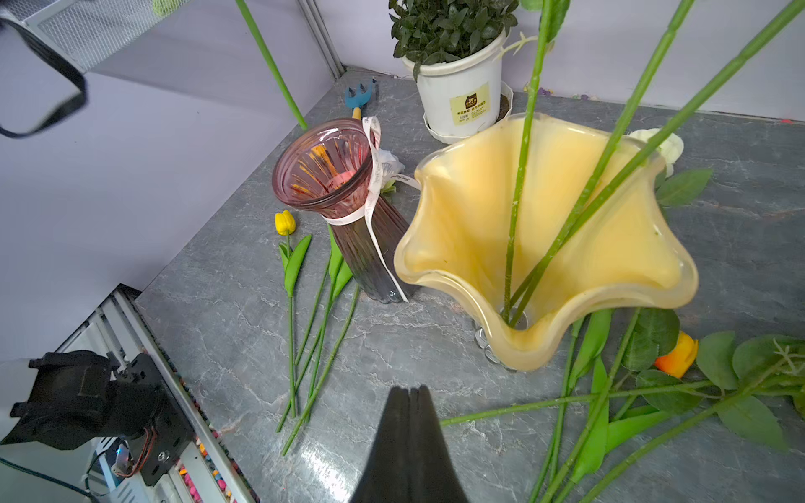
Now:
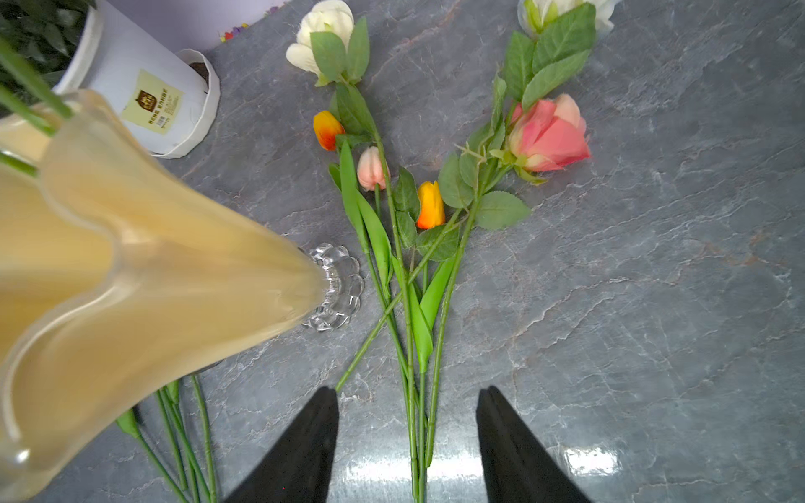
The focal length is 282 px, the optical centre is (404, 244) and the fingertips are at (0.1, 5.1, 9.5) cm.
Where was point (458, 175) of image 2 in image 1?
[727, 355]
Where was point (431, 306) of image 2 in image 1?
[618, 436]
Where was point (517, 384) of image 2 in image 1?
out of view
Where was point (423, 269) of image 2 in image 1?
[629, 398]
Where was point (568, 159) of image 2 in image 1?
out of view
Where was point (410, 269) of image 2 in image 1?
[615, 386]
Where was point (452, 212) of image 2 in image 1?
[698, 378]
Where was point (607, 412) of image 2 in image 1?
out of view
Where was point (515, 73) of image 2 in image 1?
out of view
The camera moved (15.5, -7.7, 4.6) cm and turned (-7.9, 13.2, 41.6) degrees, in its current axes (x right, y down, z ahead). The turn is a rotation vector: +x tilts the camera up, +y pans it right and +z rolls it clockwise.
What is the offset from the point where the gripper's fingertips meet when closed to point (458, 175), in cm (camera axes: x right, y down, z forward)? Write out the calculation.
Same point in image 1: (727, 355)
Lens distortion: small
Without the rotation = (727, 355) rotated by (7.9, -13.2, -41.6) degrees = (593, 124)
Shift in x = 593 - 458 = 135 px
Pixels from centre = 593 - 404 = 189 px
Depth = (focal length · move right - pixels from centre · move ahead) / shift = (282 · 15.5 - 189 · 4.6) / 135 = (4371 - 869.4) / 135 = 3501.6 / 135 = 25.9 cm
Right of the camera ≈ 5.0 cm
Down from the camera ≈ -5.9 cm
Offset = (right, down, depth) - fingertips = (5.0, -5.9, 25.9) - (0.1, 5.1, 9.5) = (4.9, -11.0, 16.4) cm
Between the fingers? no
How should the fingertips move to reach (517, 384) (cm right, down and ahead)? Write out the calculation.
Same point in image 1: out of view, so can't triangulate
Estimated depth ≈ 24.5 cm
Right of the camera ≈ 9.8 cm
Down from the camera ≈ 11.3 cm
Offset = (right, down, depth) - fingertips = (9.8, 11.3, 24.5) - (0.1, 5.1, 9.5) = (9.7, 6.2, 15.0) cm
Between the fingers? no
